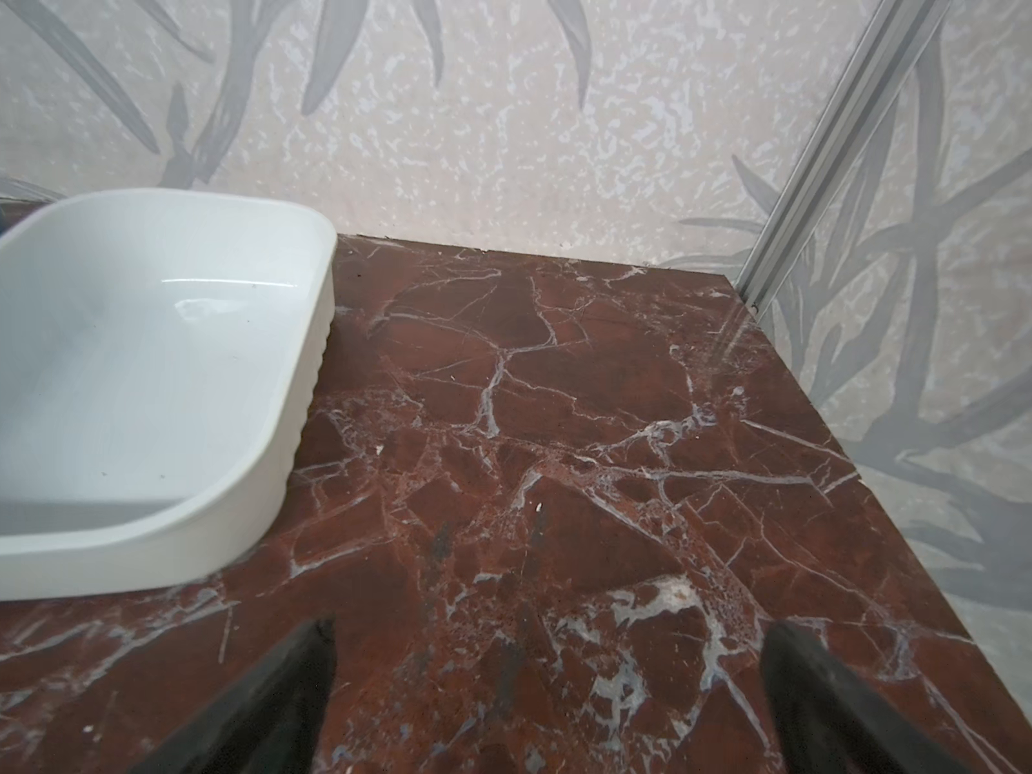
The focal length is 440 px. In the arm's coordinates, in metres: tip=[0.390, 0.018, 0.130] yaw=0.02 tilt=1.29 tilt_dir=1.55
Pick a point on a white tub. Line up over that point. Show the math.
White tub: at (134, 326)
Spot straight below the gripper: (493, 759)
Error right in the picture ≈ -0.254 m
Error up in the picture ≈ 0.208 m
Picture right, in the arm's axes = (cos(yaw), sin(yaw)) = (cos(0.02), sin(0.02)) = (1.000, 0.020)
Picture up, in the arm's axes = (-sin(yaw), cos(yaw)) = (-0.020, 1.000)
Move = error right × picture right + error up × picture up = -0.254 × (1.000, 0.020) + 0.208 × (-0.020, 1.000) = (-0.258, 0.203) m
New position = tip + move = (0.390, 0.018) + (-0.258, 0.203) = (0.132, 0.221) m
Distance to move = √((-0.258)² + 0.203²) = 0.328 m
Lined up before moving (within 0.02 m)? 0.328 ≥ 0.02, so no
